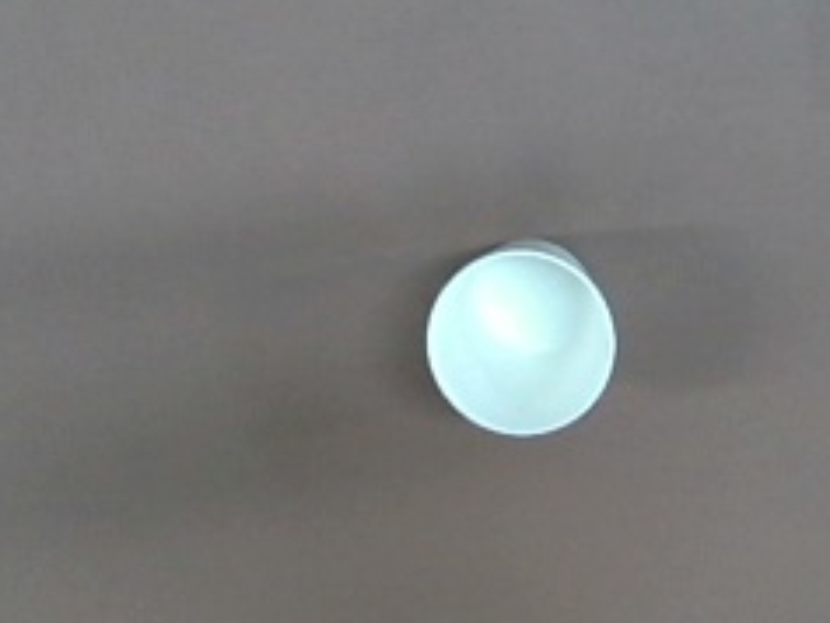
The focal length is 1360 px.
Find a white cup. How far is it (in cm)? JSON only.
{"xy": [516, 320], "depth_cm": 57.8}
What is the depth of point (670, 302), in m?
0.624
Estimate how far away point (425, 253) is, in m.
0.626
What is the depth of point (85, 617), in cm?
67.1
